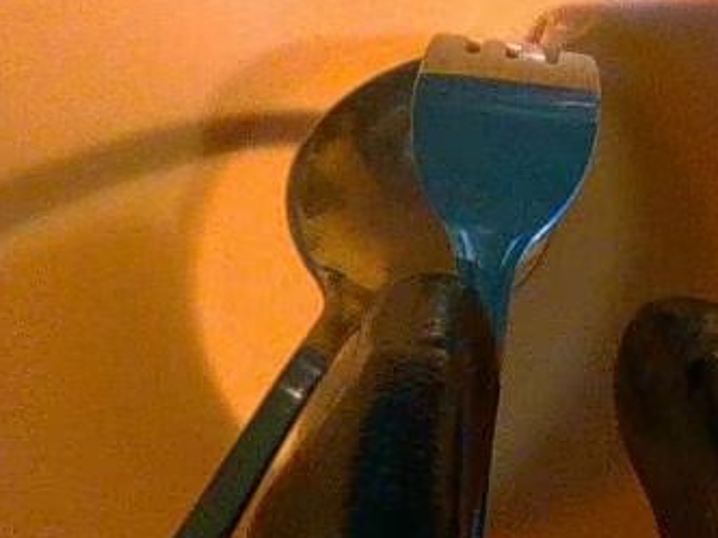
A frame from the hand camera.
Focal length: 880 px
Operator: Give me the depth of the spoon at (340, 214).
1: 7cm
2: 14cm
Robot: 2: 14cm
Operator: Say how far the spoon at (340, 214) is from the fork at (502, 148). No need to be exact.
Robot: 3cm.
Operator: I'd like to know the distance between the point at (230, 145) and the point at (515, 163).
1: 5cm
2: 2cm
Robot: 1: 5cm
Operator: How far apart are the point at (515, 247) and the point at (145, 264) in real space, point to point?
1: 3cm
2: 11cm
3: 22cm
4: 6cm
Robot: 4: 6cm
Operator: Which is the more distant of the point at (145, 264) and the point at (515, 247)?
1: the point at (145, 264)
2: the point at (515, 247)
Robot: 1: the point at (145, 264)
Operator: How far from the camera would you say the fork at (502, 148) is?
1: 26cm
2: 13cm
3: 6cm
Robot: 2: 13cm
